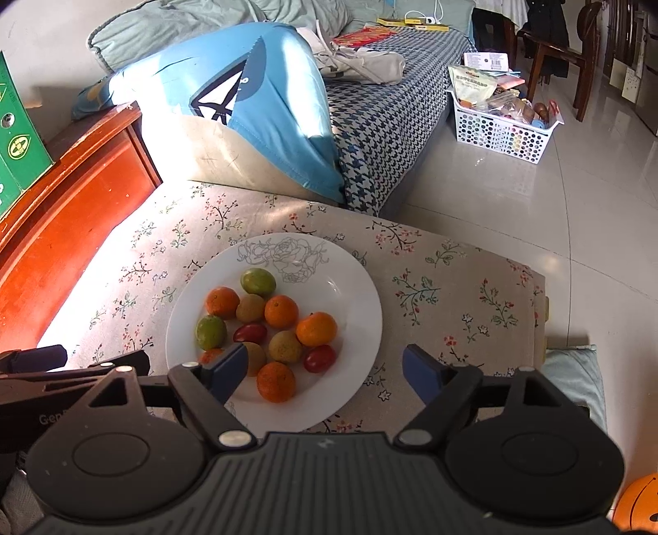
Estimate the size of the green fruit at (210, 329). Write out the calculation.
Physical size ≈ 2.9 cm
Endpoints: (206, 315), (215, 348)
Apparent size = √((215 − 206)² + (348 − 315)²) = 34 px
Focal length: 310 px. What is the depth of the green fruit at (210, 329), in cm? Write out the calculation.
Distance from the camera = focal length × physical size / apparent size = 310 × 2.9 / 34 = 26.4 cm
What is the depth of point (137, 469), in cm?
4.1
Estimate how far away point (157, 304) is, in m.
0.311
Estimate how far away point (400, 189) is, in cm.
67.9
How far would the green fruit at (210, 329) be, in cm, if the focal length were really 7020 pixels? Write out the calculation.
Distance from the camera = focal length × physical size / apparent size = 7020 × 2.9 / 34 = 598.8 cm
